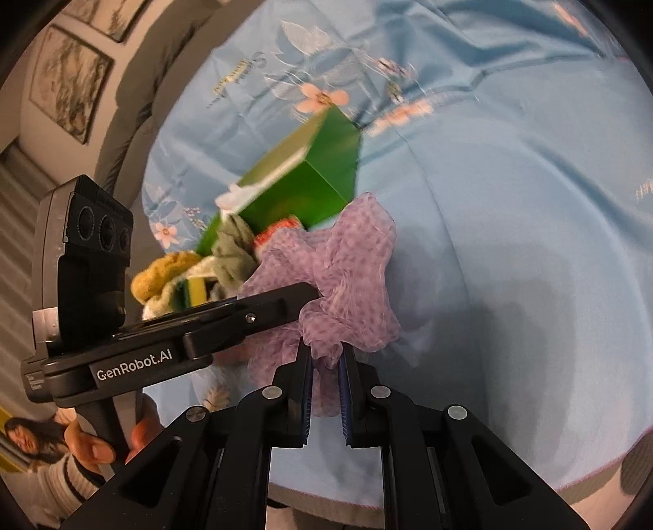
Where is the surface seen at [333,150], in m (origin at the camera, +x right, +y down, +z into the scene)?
(0.011, -0.143, 0.256)

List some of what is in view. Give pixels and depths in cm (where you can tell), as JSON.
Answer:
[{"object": "striped sleeve", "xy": [61, 481]}, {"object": "mustard-yellow fuzzy cloth", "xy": [163, 273], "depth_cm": 28.3}]

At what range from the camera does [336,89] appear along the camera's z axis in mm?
315

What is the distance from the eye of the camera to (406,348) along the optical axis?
0.135 m

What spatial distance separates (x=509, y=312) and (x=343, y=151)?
0.825 ft

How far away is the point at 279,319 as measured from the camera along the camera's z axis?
12.2 cm

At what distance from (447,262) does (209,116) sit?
1.723 feet

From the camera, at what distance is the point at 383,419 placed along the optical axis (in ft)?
0.227

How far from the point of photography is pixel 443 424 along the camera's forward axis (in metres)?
0.063

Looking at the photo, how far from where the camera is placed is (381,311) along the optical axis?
118 mm

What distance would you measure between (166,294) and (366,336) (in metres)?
0.288

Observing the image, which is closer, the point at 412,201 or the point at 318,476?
the point at 318,476

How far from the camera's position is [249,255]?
26.7 cm

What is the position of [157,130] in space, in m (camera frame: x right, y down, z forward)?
(-0.549, -0.490, 0.587)

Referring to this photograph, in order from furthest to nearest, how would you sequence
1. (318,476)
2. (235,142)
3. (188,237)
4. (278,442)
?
1. (188,237)
2. (235,142)
3. (318,476)
4. (278,442)

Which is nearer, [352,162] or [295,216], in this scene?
[295,216]

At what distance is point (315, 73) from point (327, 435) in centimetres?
45.8

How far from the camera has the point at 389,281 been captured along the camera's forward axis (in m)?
0.169
